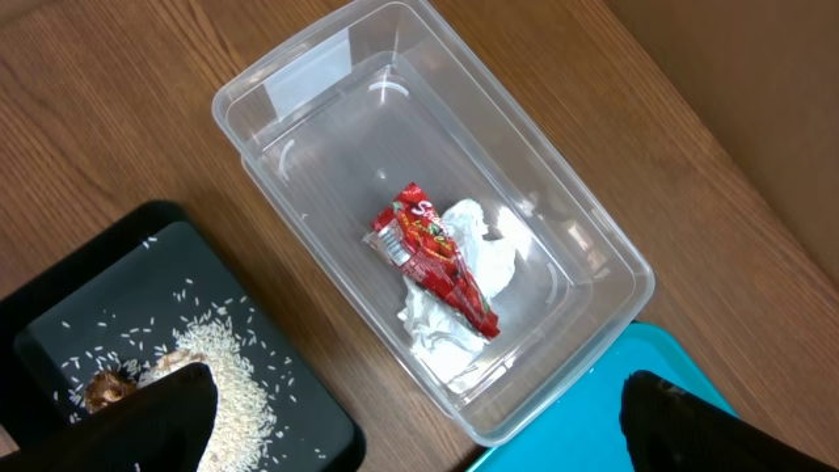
### So is the black tray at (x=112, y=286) left of the fingers, or right of them?
left

### The gripper tips — how far from the red wrapper in mm? Just the number.
244

### How much farther forward along the gripper's pointing direction is the black tray than the fingertips in mm? Just the number.
231

